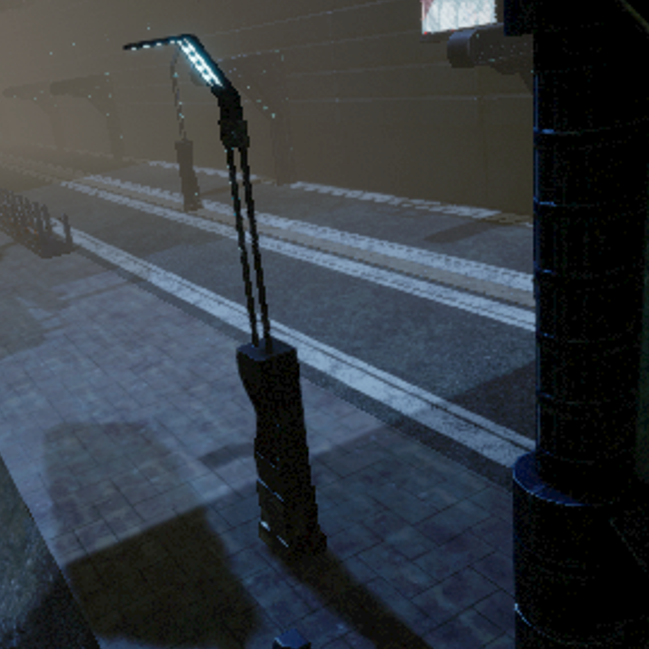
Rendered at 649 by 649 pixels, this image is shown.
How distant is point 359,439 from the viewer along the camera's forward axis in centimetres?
1061

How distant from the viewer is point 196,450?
1057cm

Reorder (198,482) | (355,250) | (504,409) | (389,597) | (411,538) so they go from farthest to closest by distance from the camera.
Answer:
(355,250) > (504,409) > (198,482) > (411,538) > (389,597)

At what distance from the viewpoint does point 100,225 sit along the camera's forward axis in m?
25.2

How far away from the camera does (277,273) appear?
58.9 feet

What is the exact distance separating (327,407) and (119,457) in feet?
10.8

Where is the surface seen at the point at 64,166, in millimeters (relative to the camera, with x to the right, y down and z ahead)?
(-15664, -9549, 41376)

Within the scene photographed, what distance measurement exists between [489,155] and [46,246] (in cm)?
1319

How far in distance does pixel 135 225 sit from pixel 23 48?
3767cm

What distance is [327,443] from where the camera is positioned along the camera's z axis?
34.6ft

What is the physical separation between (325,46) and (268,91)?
9.67ft

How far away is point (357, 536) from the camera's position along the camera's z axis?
28.4 ft

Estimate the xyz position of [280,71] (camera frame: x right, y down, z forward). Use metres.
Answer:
(-1.71, -9.28, 26.43)

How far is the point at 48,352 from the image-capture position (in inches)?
570

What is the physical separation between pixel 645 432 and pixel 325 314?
12.1 m

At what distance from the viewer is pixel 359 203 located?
78.3ft

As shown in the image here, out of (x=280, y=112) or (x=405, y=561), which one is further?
(x=280, y=112)

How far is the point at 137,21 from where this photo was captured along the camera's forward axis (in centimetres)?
3570

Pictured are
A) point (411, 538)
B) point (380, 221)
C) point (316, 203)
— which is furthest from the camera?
point (316, 203)

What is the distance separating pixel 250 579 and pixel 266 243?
532 inches

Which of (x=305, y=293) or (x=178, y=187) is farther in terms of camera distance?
(x=178, y=187)

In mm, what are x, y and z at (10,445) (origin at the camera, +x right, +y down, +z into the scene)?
(-5045, 1965, 11009)

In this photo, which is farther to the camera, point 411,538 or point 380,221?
point 380,221
